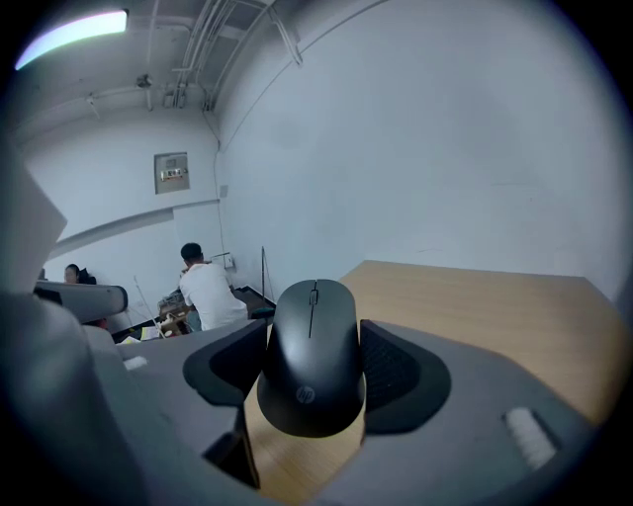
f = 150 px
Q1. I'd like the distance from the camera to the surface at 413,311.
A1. Approximately 29.1 centimeters

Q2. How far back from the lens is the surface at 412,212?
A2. Approximately 48.9 centimeters

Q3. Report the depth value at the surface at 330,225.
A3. Approximately 77.9 centimeters

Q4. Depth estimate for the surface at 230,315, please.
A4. Approximately 94.2 centimeters

